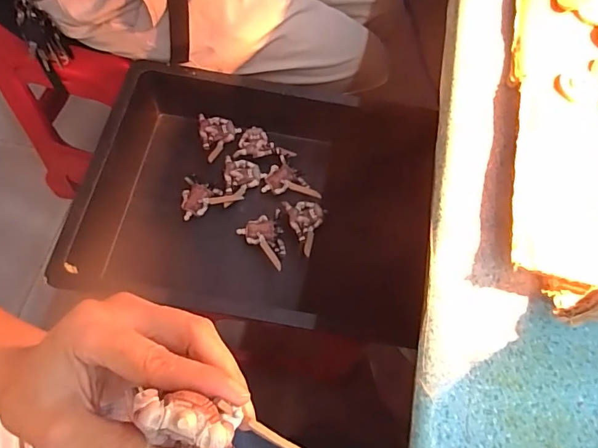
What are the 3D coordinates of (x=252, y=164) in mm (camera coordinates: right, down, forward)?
(-64, -83, 618)

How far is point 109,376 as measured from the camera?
0.740 ft

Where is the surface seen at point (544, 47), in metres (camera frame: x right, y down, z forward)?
(0.178, -0.129, 0.320)

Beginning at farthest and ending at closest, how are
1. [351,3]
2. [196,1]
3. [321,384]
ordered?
[321,384], [351,3], [196,1]

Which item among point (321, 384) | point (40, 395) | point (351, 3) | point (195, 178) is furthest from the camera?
point (321, 384)

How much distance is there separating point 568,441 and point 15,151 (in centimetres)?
126.3

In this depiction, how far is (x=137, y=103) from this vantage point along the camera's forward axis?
0.621 metres

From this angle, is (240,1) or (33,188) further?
(33,188)

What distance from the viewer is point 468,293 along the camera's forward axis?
0.851ft

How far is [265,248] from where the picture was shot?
566 millimetres

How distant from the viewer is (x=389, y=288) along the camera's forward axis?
586 mm

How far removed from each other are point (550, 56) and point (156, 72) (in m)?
0.463

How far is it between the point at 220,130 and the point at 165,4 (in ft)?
0.567

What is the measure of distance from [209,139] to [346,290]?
28.3 centimetres

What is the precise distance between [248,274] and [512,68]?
14.73 inches

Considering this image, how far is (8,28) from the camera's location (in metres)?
0.615

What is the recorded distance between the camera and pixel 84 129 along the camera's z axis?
3.505 ft

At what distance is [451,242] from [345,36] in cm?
44.6

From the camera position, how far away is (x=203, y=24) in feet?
1.831

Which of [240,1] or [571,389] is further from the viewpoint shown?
[240,1]

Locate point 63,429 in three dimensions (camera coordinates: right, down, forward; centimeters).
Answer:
(-9.7, 8.5, 18.4)

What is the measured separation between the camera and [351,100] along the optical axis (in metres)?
0.578
